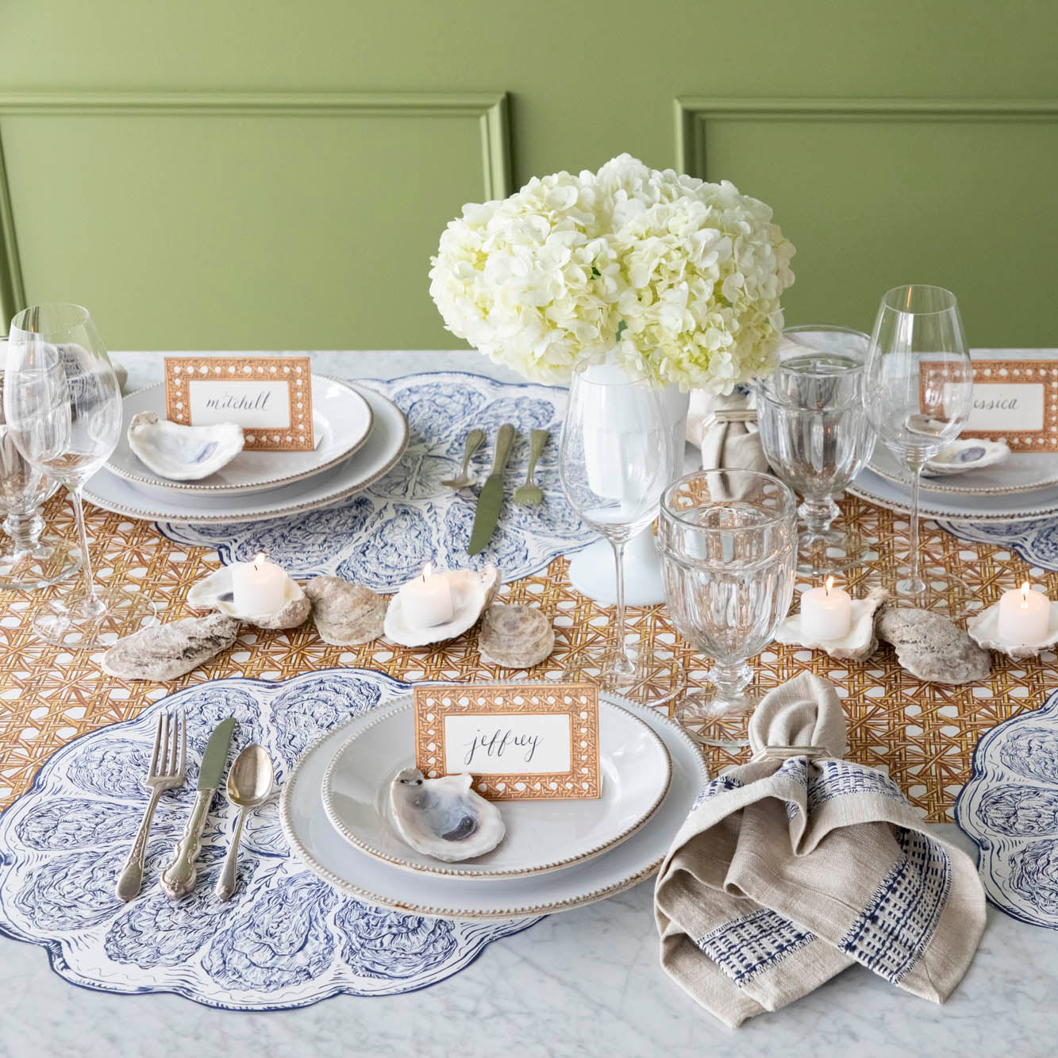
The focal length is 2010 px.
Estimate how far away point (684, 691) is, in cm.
135.7
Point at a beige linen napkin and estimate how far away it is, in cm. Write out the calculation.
Location: (809, 872)
Endpoints: (682, 831), (981, 932)
Size in the image = √((981 − 682)² + (932 − 831)²) = 316 px
Actual size ≈ 18.0 cm
Distance from the camera = focal length × actual size ÷ size in the image = 2010 × 18.0 ÷ 316 = 114.5 cm
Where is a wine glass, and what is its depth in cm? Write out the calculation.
Location: (616, 483)
Endpoints: (606, 363), (625, 696)
Size in the image = √((625 − 606)² + (696 − 363)²) = 334 px
Actual size ≈ 22.3 cm
Distance from the camera = focal length × actual size ÷ size in the image = 2010 × 22.3 ÷ 334 = 134.2 cm
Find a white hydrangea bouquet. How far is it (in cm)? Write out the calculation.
Location: (620, 275)
Endpoints: (432, 266), (788, 285)
Size in the image = √((788 − 432)² + (285 − 266)²) = 357 px
Actual size ≈ 23.2 cm
Distance from the camera = focal length × actual size ÷ size in the image = 2010 × 23.2 ÷ 357 = 130.6 cm
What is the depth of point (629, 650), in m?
1.402
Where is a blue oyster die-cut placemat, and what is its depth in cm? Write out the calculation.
Location: (418, 495)
Endpoints: (174, 540), (558, 448)
Size in the image = √((558 − 174)² + (540 − 448)²) = 395 px
Actual size ≈ 31.3 cm
Distance from the camera = focal length × actual size ÷ size in the image = 2010 × 31.3 ÷ 395 = 159.3 cm
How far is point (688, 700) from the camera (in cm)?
134.3
